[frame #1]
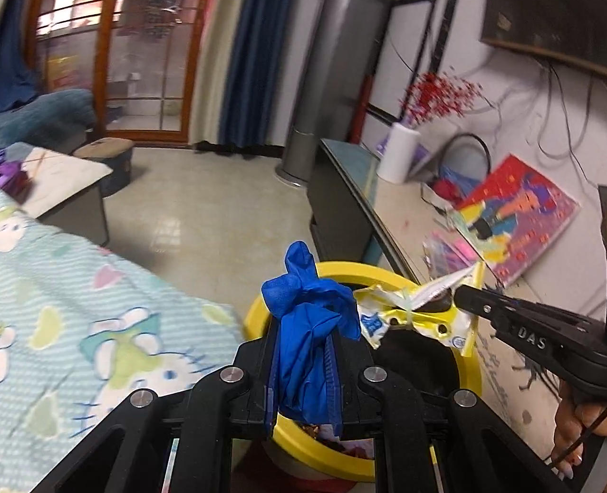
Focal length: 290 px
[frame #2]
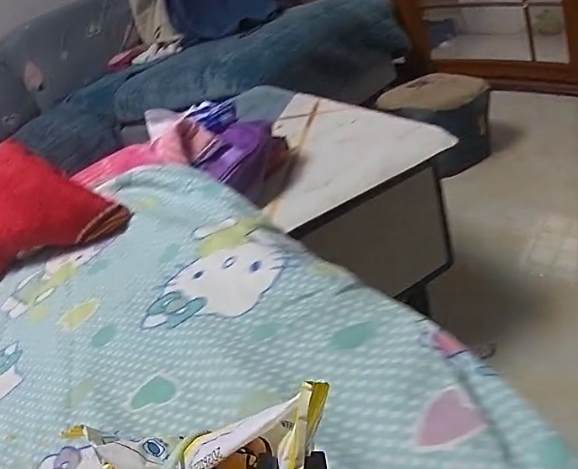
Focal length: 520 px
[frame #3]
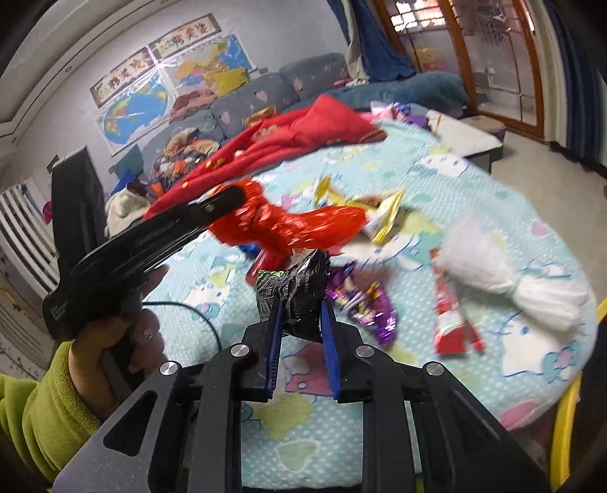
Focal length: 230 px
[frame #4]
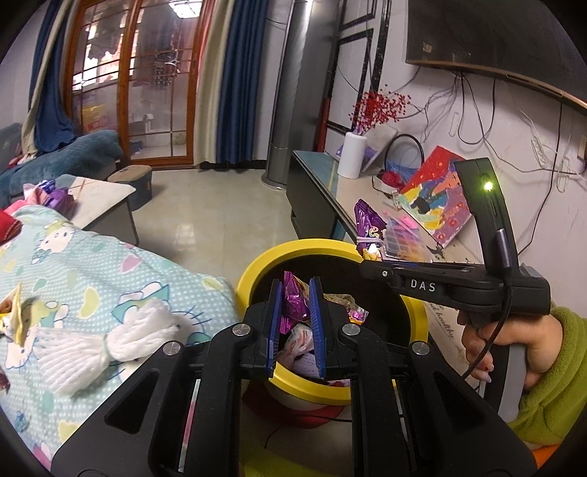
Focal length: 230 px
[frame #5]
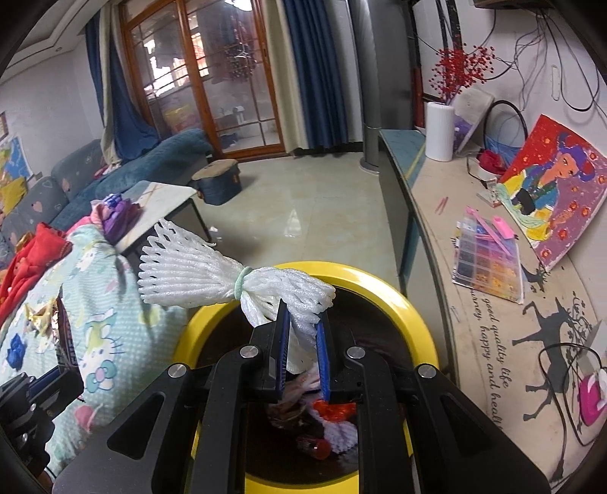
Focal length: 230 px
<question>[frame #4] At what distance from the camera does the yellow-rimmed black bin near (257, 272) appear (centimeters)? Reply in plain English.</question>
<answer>30.9 centimeters, roughly.</answer>
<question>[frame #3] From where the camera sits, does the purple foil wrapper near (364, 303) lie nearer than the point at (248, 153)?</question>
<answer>yes</answer>
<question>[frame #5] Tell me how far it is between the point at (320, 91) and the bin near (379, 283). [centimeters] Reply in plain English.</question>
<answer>Best guess: 166.5 centimeters.</answer>
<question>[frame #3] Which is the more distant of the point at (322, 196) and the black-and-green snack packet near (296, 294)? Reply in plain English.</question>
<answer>The more distant is the point at (322, 196).</answer>
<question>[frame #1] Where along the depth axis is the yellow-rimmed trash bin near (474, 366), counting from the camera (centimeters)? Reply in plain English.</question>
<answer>Approximately 27.6 centimeters.</answer>
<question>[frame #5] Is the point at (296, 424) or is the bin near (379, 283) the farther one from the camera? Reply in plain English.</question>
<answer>The point at (296, 424), it's more distant.</answer>
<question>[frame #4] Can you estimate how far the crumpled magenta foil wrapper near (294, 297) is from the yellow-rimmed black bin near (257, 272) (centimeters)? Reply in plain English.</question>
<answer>About 19.9 centimeters.</answer>
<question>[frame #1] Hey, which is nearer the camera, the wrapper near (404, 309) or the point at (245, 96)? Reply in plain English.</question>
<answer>The wrapper near (404, 309) is in front.</answer>
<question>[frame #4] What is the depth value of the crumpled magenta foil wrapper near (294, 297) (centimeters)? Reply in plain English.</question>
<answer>Approximately 11.8 centimeters.</answer>
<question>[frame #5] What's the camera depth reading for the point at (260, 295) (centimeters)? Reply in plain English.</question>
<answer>Maybe 13.2 centimeters.</answer>
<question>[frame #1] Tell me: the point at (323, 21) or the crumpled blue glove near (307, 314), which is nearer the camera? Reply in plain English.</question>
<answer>The crumpled blue glove near (307, 314), by the look of it.</answer>
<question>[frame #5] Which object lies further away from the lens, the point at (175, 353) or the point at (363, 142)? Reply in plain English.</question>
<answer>The point at (363, 142).</answer>
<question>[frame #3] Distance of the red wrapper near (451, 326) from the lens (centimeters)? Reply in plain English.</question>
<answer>The camera is 13.2 centimeters from the red wrapper near (451, 326).</answer>
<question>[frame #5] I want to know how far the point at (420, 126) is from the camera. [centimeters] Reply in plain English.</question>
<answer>Approximately 128.5 centimeters.</answer>
